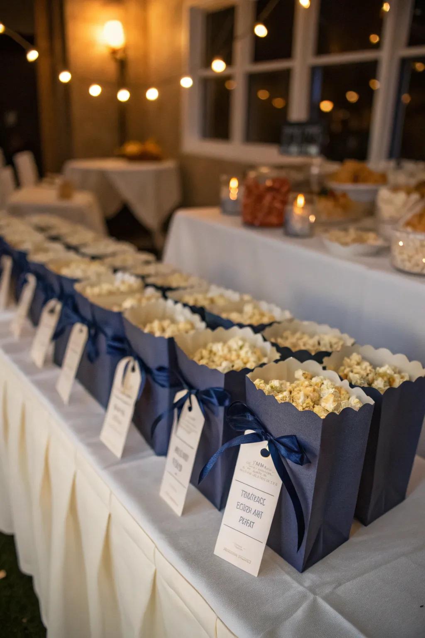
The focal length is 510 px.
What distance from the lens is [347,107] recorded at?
3238 millimetres

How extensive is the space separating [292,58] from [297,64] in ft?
0.45

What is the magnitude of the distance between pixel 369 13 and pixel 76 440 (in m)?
3.07

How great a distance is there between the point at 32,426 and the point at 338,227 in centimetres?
106

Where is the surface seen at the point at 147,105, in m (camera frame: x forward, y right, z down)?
(5.27, -0.67, -2.22)

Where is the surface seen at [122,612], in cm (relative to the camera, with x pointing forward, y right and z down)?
(78, -14, 45)

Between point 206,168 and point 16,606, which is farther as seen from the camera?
point 206,168

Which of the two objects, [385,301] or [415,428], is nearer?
[415,428]

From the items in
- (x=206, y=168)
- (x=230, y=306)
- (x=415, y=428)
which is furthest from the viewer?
(x=206, y=168)

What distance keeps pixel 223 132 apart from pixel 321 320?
3617 mm

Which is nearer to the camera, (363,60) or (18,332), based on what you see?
(18,332)

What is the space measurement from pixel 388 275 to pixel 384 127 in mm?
2154

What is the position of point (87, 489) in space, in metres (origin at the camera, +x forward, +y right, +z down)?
(0.85, -0.21, 0.29)

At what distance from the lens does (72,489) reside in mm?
890

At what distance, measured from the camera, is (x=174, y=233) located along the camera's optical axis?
200 cm

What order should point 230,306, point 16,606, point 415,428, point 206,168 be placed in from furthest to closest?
1. point 206,168
2. point 16,606
3. point 230,306
4. point 415,428

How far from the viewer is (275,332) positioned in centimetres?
90

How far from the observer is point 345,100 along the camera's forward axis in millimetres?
3238

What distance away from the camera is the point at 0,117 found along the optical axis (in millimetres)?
5340

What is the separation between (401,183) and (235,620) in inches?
57.0

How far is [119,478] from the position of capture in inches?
30.9

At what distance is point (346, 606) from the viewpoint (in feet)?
1.92

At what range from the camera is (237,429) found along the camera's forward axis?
24.8 inches
